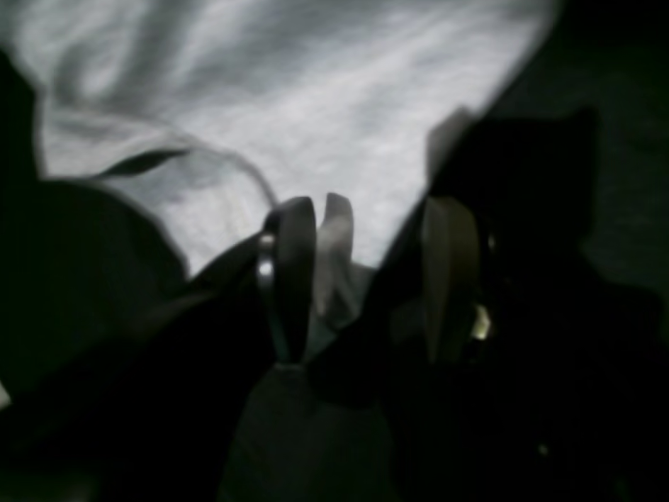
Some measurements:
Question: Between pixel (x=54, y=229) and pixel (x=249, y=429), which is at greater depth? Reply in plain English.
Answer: pixel (x=54, y=229)

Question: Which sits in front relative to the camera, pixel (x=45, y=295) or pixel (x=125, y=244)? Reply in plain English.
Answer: That's pixel (x=125, y=244).

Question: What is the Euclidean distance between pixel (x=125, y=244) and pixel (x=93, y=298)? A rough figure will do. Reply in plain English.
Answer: Just about 7 cm.

